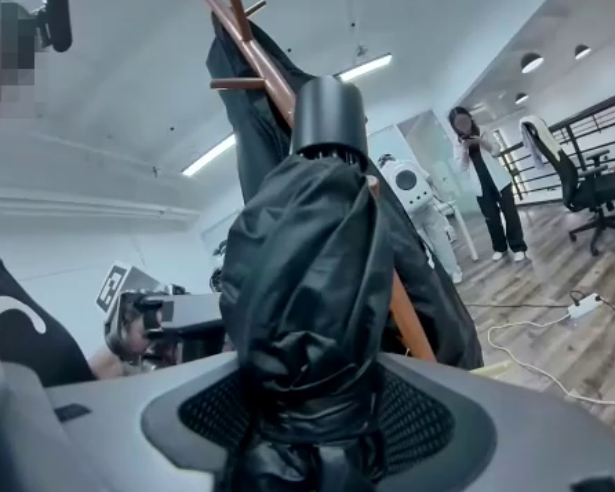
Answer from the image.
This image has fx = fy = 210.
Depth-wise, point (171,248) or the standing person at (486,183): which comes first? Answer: standing person at (486,183)
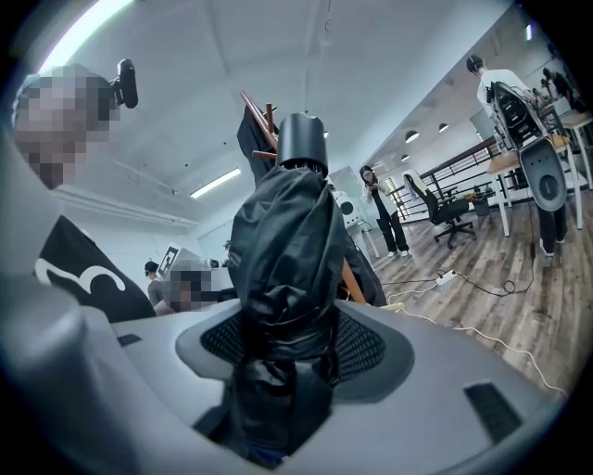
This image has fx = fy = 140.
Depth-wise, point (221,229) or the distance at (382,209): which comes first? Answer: distance at (382,209)
